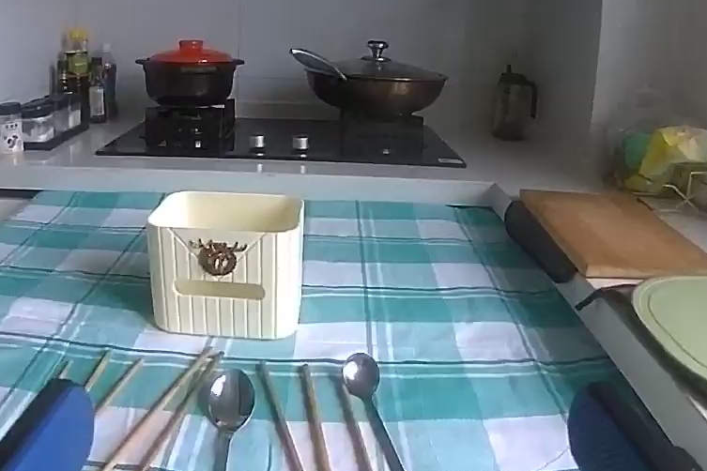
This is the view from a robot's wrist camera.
Q: I'm wondering whether the cream utensil holder is less wide than 300 mm. Answer yes or no.
A: yes
Q: How far apart are the small dark-handled spoon near <361, 372> and the wooden cutting board near <607, 233> in real space, point to point in mm? Digits only.
A: 433
Q: Say the depth of the cream utensil holder. Report lengths in mm. Digits only.
A: 584
